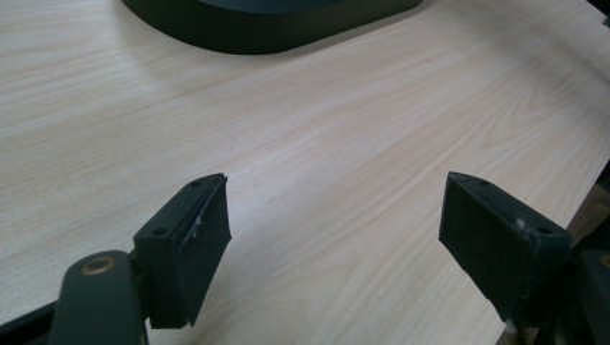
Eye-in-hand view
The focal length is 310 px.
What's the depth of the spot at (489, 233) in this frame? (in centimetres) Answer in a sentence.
The spot at (489, 233) sits about 7.9 cm away.

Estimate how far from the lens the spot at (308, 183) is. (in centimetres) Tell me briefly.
About 16.2 cm from the camera.

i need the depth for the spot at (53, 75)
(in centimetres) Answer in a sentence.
It's roughly 14.8 cm from the lens.

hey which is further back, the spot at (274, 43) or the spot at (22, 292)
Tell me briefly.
The spot at (274, 43).

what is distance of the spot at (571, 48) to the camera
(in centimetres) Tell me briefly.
Somewhere near 34.9 cm.

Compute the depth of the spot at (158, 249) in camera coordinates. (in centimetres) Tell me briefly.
6.3 cm from the camera.

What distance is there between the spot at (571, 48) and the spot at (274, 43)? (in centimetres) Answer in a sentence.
I get 36.1 cm.

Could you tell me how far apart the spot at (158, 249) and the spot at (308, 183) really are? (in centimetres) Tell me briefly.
Close to 10.4 cm.

